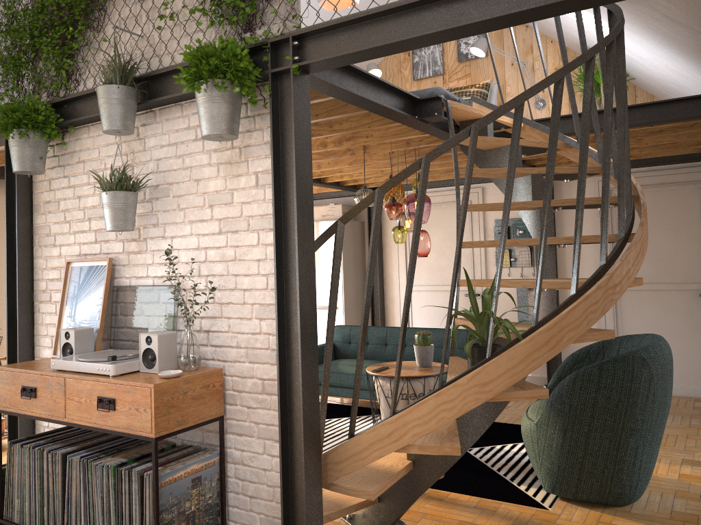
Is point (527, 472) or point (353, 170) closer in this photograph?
point (527, 472)

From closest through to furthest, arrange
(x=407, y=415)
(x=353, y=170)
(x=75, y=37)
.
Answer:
(x=407, y=415) < (x=75, y=37) < (x=353, y=170)

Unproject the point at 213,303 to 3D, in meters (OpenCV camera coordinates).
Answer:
(-0.70, 0.34, 3.09)

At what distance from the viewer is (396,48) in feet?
8.30

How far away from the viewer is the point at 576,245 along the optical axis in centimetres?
282

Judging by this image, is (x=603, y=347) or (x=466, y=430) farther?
(x=603, y=347)

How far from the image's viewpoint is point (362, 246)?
8036 mm

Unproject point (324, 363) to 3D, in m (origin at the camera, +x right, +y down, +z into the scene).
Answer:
(-0.12, 0.61, 2.94)

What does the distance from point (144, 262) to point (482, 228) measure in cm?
472

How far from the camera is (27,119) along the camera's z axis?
140 inches

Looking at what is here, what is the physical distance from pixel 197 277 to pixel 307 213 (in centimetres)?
78

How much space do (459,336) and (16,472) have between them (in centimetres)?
387

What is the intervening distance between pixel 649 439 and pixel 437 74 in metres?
5.23

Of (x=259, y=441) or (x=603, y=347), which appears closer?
(x=259, y=441)

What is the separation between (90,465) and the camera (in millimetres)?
2878

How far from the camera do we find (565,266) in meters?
6.74

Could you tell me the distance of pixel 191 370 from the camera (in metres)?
2.93

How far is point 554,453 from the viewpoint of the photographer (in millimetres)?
3569

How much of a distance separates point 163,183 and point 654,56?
3.71m

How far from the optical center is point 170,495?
8.90ft

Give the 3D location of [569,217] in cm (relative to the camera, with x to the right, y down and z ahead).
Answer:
(243, -22, 673)

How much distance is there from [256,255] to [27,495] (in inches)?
69.5

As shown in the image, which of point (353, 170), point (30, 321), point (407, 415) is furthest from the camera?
point (353, 170)
